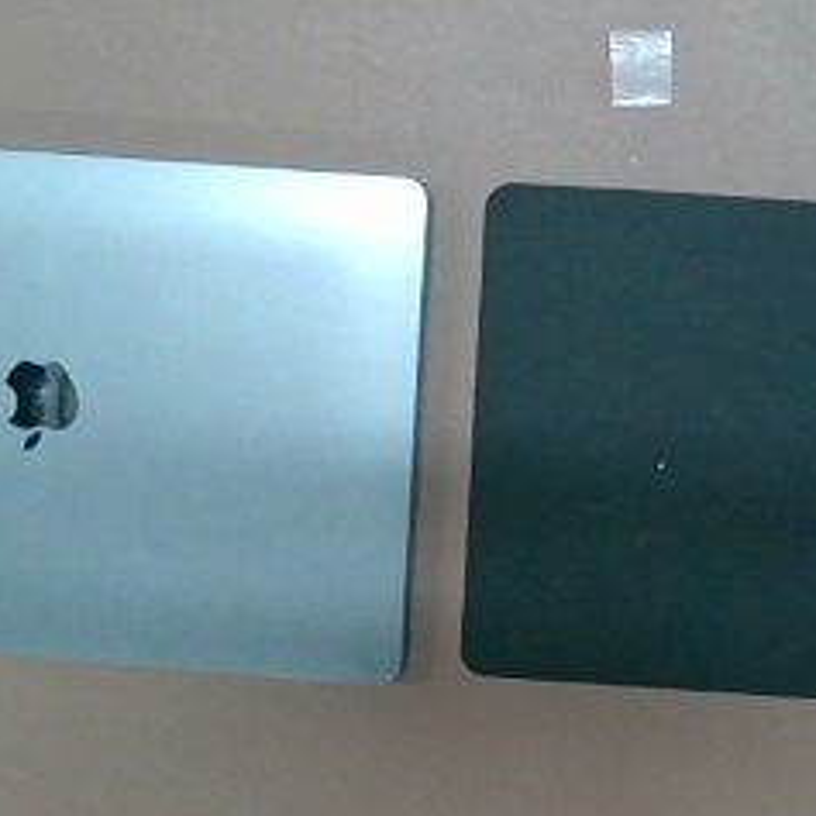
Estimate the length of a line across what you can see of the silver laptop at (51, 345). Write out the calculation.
Actual size ≈ 20.8 cm
Edges: (30, 651), (65, 156)
Apparent size = √((65 − 30)² + (651 − 156)²) = 496 px
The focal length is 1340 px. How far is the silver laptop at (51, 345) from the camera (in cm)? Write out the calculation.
Depth = focal length × actual size / apparent size = 1340 × 20.8 / 496 = 56.2 cm
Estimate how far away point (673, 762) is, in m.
0.57
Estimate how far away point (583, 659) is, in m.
0.56
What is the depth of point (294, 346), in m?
0.54
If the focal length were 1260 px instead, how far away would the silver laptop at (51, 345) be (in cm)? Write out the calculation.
Depth = focal length × actual size / apparent size = 1260 × 20.8 / 496 = 52.8 cm
